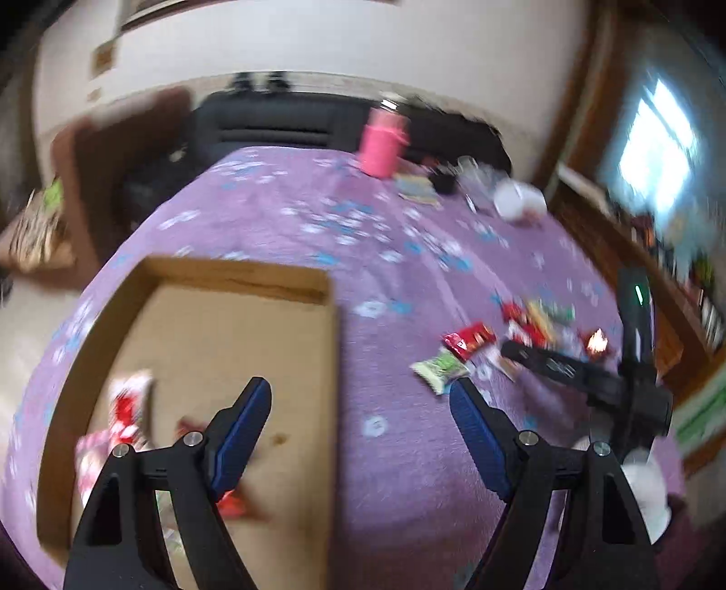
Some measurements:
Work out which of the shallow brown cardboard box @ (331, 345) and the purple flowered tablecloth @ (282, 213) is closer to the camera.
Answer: shallow brown cardboard box
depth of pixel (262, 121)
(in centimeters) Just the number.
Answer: 116.0
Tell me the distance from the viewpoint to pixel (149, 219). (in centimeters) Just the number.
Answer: 31.7
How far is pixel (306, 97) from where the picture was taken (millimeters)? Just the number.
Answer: 1163
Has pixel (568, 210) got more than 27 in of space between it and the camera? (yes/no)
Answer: yes
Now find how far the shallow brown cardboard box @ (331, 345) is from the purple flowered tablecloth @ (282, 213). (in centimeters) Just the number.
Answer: 24.7
